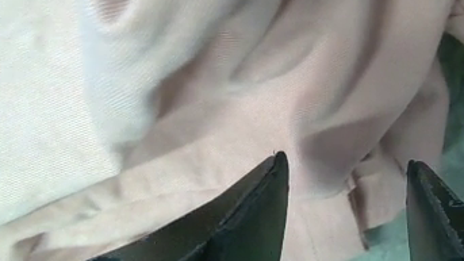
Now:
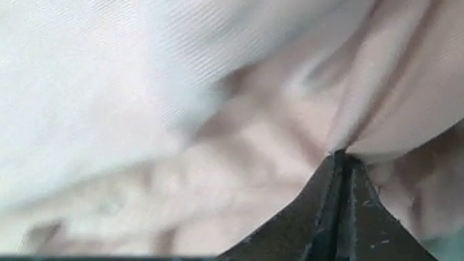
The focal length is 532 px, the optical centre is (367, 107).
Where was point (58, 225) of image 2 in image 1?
[40, 236]
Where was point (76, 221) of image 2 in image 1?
[57, 231]
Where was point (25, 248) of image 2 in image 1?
[12, 259]
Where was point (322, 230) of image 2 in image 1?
on the gripper
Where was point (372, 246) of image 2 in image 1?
on the gripper
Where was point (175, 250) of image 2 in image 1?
hidden
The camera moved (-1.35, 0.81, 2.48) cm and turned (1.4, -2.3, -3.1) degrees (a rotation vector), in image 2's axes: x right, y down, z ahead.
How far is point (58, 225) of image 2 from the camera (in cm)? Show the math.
Same point in image 1: (40, 236)
Lens distortion: too large to triangulate
Depth by eye ≈ 18.8 cm
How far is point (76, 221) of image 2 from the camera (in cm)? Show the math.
Same point in image 1: (57, 231)
Lens distortion: small
Corrected for the turn = (57, 231) rotated by (-1.4, 2.3, 3.1) degrees = (77, 226)
Disparity in y = 226 - 221 = 5 px, too small to triangulate
Depth by eye ≈ 18.7 cm
